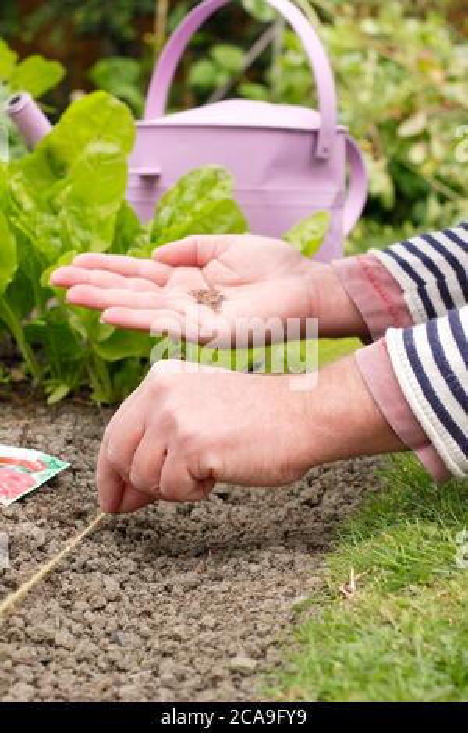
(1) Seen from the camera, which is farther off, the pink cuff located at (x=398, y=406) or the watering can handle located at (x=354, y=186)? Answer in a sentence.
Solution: Between the pink cuff located at (x=398, y=406) and the watering can handle located at (x=354, y=186), the one lying at greater depth is the watering can handle.
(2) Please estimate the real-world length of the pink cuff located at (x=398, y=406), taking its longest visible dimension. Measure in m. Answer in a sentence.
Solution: The longest side of the pink cuff located at (x=398, y=406) is approximately 0.09 meters.
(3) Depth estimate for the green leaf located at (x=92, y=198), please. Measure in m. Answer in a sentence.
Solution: The green leaf located at (x=92, y=198) is at a depth of 1.26 meters.
